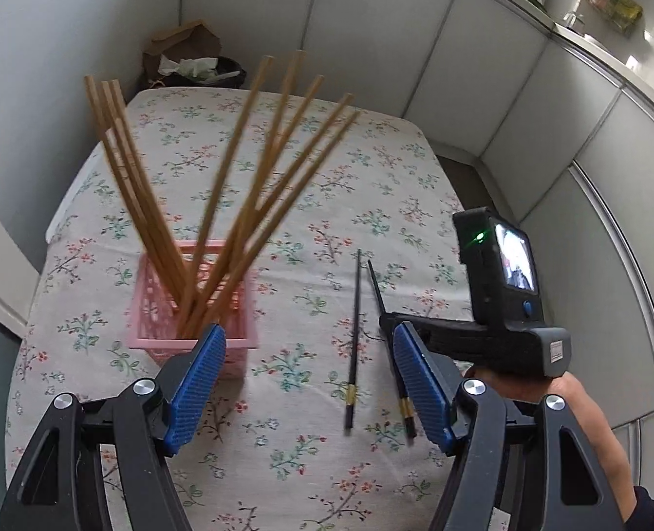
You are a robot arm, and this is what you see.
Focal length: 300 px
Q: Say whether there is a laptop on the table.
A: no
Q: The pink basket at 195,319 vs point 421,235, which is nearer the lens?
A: The pink basket at 195,319
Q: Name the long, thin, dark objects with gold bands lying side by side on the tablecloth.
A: black chopsticks
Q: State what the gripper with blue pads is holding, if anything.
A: nothing
